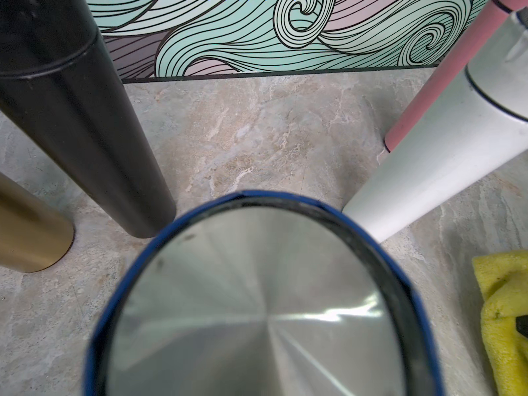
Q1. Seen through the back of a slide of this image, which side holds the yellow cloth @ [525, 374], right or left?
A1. left

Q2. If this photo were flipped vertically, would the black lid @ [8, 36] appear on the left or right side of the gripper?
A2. left

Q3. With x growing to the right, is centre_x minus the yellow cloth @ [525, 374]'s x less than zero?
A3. yes

